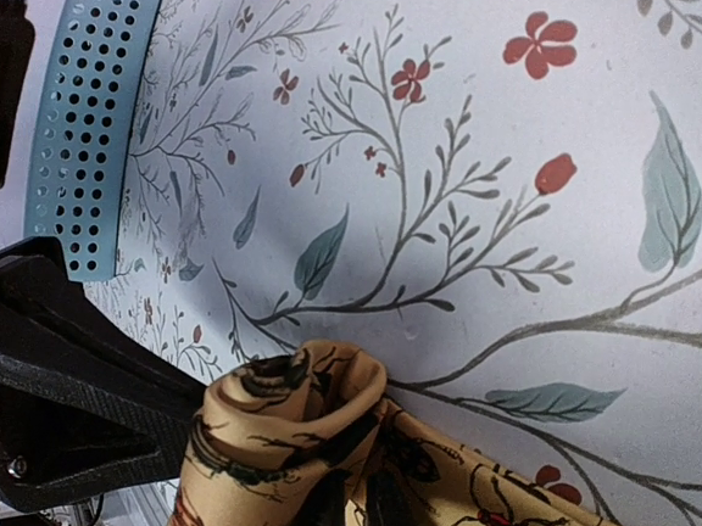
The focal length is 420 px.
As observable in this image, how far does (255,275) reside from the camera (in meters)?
0.15

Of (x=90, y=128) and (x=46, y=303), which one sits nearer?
(x=46, y=303)

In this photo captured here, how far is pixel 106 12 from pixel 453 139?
326mm

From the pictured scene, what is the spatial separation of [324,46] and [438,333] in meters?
0.10

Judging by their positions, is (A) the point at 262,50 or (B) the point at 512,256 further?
(A) the point at 262,50

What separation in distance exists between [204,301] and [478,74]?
14.9 cm

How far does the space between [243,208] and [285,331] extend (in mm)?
53

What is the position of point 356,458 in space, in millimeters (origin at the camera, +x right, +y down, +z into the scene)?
(1, 45, 89)

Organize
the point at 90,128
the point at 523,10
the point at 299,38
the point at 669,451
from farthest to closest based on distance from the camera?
the point at 90,128
the point at 299,38
the point at 523,10
the point at 669,451

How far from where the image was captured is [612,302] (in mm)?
66

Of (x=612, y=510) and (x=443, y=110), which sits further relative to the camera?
(x=443, y=110)

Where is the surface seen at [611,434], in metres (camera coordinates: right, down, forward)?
(0.049, 0.032, 0.063)

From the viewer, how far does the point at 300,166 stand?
5.19 inches

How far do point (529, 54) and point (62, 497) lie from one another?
0.16 m

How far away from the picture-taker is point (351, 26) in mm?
116

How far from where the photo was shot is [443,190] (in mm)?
93

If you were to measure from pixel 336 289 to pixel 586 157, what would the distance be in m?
0.07

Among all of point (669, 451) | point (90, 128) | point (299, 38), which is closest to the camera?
point (669, 451)

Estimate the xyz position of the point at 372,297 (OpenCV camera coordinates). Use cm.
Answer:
(0.6, 0.9, 10.9)

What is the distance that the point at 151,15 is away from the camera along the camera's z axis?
0.929 feet

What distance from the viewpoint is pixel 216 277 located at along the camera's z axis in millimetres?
173

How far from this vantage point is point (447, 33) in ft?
0.30

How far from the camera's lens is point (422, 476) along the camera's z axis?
89 millimetres
